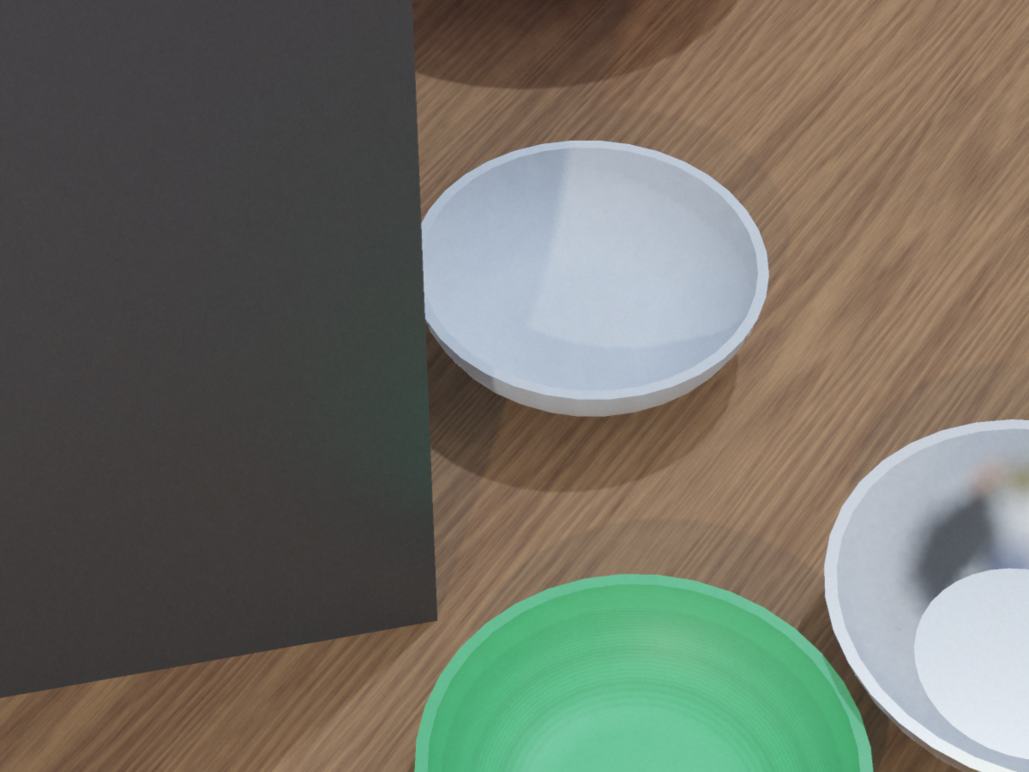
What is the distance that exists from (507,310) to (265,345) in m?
0.166

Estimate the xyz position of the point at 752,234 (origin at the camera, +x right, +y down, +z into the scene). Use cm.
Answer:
(6.7, -4.3, 61.0)

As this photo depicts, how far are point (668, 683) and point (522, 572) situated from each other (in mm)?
53

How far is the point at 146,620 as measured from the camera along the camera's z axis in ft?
1.747

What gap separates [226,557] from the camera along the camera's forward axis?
0.520 metres

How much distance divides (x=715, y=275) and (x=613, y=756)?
15.7 centimetres

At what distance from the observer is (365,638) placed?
0.556 meters

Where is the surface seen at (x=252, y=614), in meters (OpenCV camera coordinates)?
(-0.065, 0.057, 0.540)

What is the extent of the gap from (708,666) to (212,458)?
136 mm

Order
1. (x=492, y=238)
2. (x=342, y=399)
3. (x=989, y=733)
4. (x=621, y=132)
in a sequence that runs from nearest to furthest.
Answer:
(x=342, y=399)
(x=989, y=733)
(x=492, y=238)
(x=621, y=132)

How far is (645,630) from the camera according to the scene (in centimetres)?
54.0

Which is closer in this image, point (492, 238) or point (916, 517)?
point (916, 517)

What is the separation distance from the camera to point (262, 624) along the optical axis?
1.786 ft

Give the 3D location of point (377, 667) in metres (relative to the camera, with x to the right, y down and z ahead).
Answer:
(-0.035, 0.071, 0.550)

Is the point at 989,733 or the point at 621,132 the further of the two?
the point at 621,132

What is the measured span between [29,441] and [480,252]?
0.190 metres

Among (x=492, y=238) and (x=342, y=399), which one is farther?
(x=492, y=238)

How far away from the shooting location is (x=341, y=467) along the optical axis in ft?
1.654

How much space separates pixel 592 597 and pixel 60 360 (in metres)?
0.151

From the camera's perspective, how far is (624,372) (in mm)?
610

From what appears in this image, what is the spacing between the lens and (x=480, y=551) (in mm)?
574

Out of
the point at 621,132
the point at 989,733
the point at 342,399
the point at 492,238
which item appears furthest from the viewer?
the point at 621,132

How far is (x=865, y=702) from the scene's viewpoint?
544 mm
